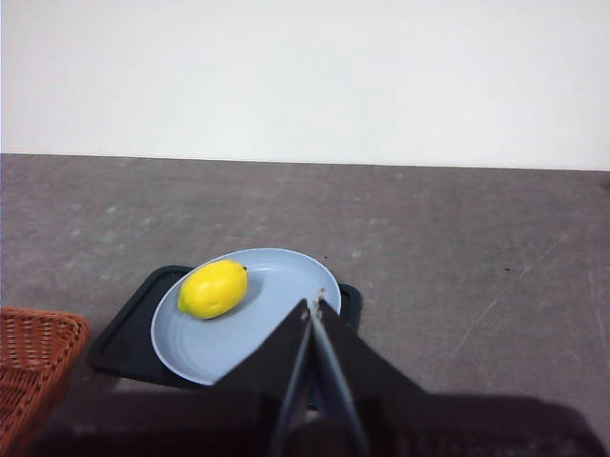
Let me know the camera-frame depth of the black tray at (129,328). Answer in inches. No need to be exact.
Looks like 19 inches.
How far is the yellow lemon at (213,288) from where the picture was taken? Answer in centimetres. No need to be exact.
Estimated at 45 centimetres.
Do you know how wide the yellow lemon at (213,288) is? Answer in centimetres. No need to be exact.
roughly 6 centimetres
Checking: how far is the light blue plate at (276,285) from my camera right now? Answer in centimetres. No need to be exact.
Maybe 51 centimetres.
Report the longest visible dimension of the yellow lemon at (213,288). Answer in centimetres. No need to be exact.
Best guess, 8 centimetres.
